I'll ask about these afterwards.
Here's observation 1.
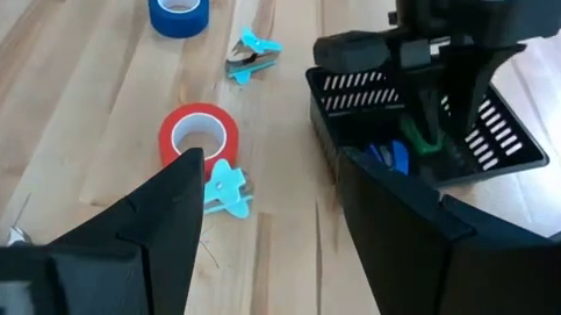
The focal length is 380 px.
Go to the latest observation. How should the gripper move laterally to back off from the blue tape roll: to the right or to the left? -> right
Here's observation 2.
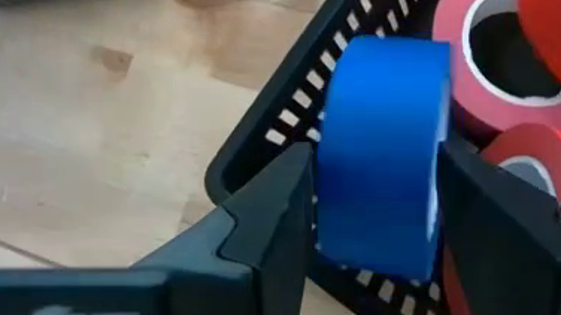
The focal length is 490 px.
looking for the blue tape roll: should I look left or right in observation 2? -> right
